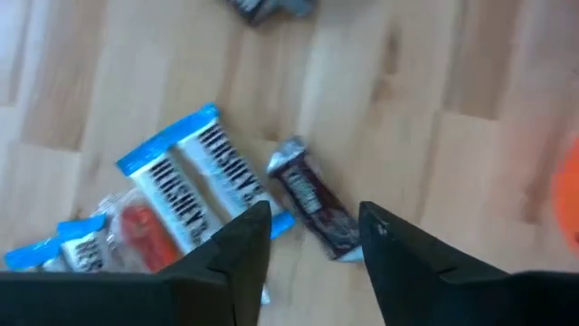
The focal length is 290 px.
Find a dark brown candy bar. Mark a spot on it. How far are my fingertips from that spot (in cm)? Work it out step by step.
Where the fingertips would meet: pixel (318, 216), depth: about 11.0 cm
Dark brown candy bar: pixel (328, 220), depth: about 18.1 cm
Ahead = object depth - fingertip depth = 18.1 - 11.0 = 7.1 cm
Right of the fingertips: about 1.3 cm
Down from the fingertips: about 1.5 cm
Distance = sqrt(ahead^2 + right^2 + down^2) = sqrt(7.1^2 + 1.3^2 + 1.5^2) = 7.4 cm
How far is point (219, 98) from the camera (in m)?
0.186
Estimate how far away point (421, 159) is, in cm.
19.4
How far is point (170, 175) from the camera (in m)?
0.176
